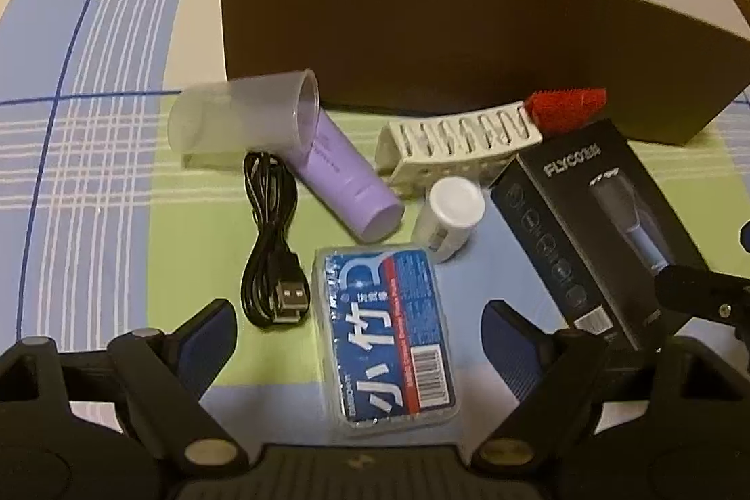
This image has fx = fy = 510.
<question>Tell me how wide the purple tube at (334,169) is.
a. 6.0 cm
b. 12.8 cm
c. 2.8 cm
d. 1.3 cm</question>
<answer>c.</answer>
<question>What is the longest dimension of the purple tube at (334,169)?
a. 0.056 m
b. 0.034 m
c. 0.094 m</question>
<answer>a.</answer>
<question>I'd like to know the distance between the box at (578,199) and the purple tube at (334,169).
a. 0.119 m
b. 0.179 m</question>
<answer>a.</answer>
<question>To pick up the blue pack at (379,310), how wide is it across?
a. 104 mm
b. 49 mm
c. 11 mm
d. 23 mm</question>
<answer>b.</answer>
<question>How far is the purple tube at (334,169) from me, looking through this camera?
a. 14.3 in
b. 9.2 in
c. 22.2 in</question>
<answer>b.</answer>
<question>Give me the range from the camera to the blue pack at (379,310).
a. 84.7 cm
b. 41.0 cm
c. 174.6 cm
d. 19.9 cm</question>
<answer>d.</answer>
